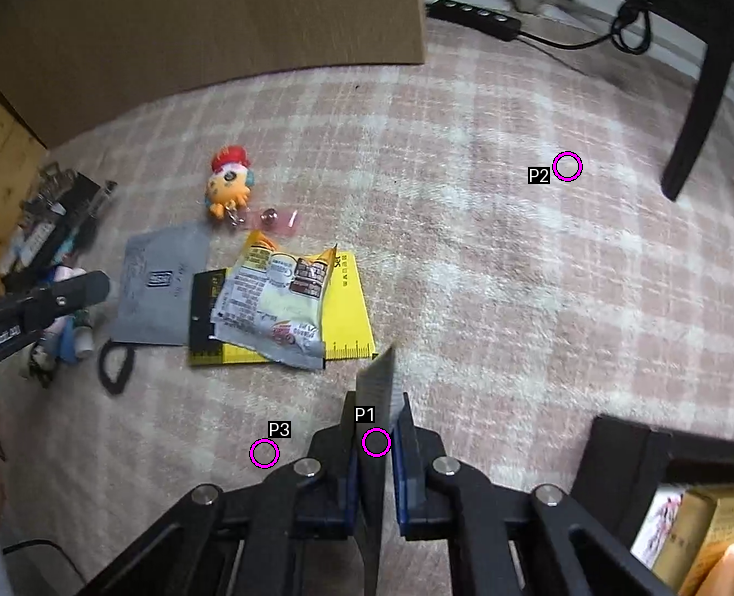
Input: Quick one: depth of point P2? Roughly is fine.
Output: 15 cm
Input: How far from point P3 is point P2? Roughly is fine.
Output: 23 cm
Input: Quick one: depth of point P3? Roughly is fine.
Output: 15 cm
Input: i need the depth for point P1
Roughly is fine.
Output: 8 cm
